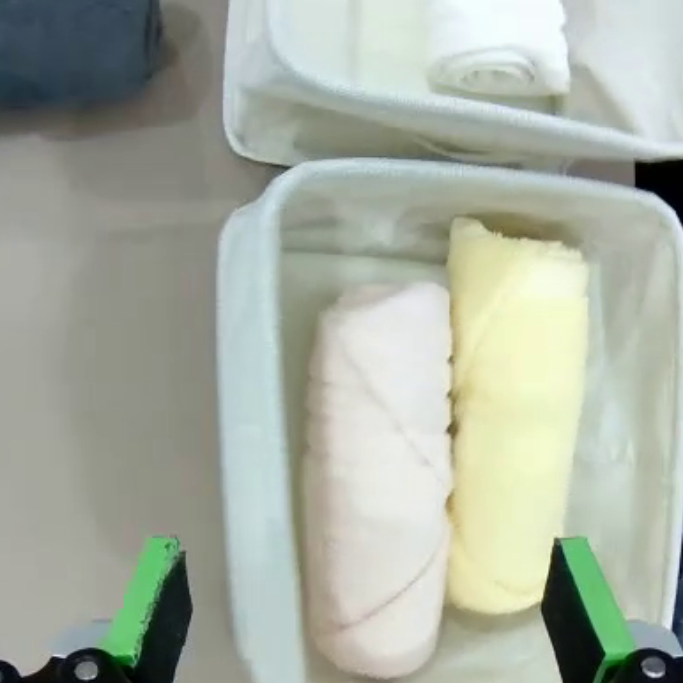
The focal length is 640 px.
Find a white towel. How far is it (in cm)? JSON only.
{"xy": [494, 25], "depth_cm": 29.4}
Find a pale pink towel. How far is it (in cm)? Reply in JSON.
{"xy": [376, 471], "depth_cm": 32.0}
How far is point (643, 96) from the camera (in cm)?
30.4
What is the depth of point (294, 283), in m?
0.356
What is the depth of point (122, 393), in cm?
33.4
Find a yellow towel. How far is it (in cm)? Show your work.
Position in the image: (515, 409)
Edge pixels: (452, 416), (578, 417)
Apparent size = sqrt((578 - 452)^2 + (417 - 416)^2) = 126 px
Physical size: about 6.9 cm
Depth = focal length * physical size / apparent size = 640 * 6.9 / 126 = 35.0 cm
